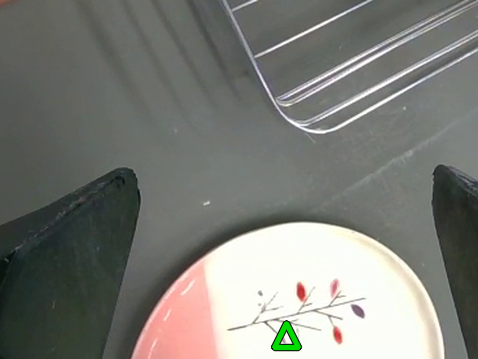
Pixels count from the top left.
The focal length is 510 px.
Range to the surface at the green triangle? Roughly 0.322m.
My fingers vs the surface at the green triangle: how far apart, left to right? 0.003m to the right.
